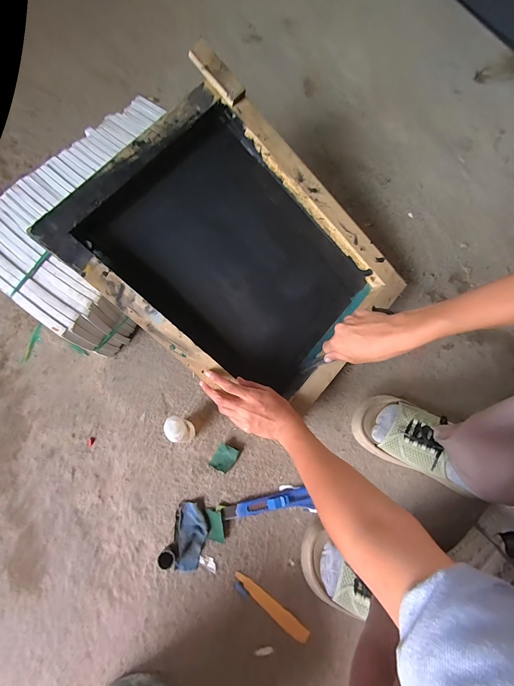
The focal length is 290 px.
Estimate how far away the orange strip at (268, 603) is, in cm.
42.8
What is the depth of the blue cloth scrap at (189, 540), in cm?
45.8
